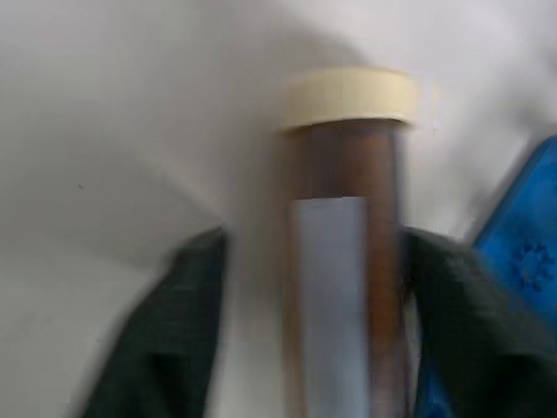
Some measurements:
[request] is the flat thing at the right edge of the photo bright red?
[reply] no, it's blue
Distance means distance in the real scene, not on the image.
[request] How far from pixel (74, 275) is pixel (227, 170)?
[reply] 1.9 inches.
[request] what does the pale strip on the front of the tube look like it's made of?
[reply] probably paper, like a label
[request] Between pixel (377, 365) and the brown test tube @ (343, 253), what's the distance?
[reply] 1.1 inches.
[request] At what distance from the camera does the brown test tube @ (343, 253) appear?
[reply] 3.5 inches.
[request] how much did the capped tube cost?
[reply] i can't tell its price from a photo.
